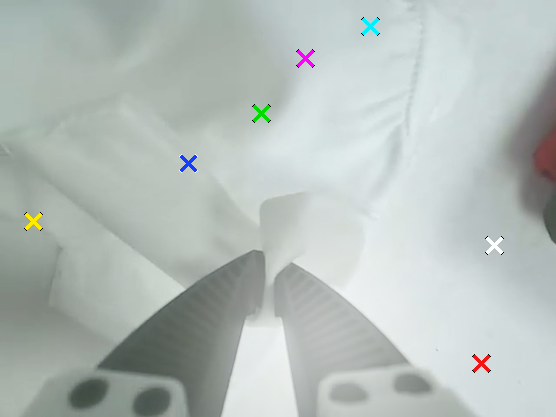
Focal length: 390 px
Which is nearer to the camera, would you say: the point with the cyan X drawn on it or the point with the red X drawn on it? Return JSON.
{"answer": "point with the cyan X drawn on it"}
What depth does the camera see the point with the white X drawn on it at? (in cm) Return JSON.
{"answer_cm": 20.6}
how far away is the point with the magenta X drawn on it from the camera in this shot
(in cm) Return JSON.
{"answer_cm": 17.9}
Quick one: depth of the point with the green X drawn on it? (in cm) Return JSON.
{"answer_cm": 18.3}
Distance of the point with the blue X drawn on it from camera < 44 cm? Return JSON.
{"answer": true}
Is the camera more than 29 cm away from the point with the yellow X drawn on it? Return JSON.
{"answer": false}
